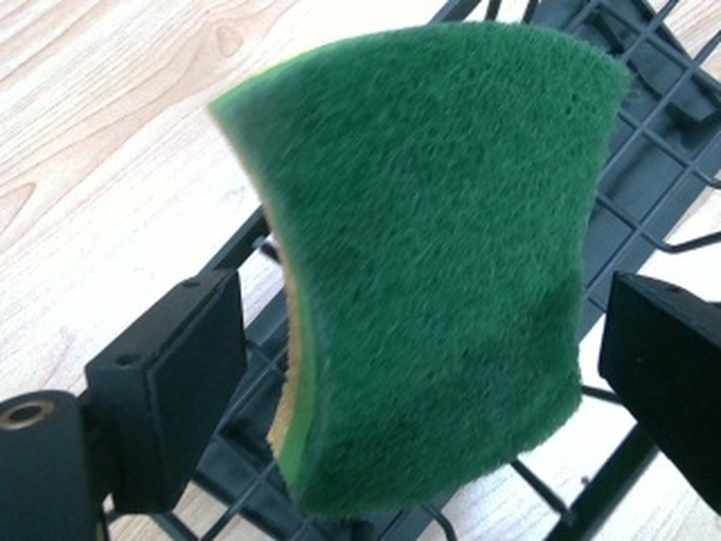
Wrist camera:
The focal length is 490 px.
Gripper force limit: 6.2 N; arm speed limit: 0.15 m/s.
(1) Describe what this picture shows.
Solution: A green scouring sponge is seen up close between dark gripper fingers, above a dark wire rack or basket on a light wood-grain surface.
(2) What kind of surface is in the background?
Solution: It is a light surface with a wood-grain pattern.
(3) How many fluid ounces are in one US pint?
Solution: There are 16 US fluid ounces in one US pint.
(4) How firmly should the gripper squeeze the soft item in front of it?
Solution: Gently, since it squashes easily.
(5) Would you say the spot at pixel (366, 483) sits under 4.7 cm away from the camera? (yes/no)
Solution: no
(6) Find the depth of the green scouring sponge at (429, 260).
Solution: 8.8 cm
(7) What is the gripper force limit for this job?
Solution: The gripper force limit is 6.2 N.
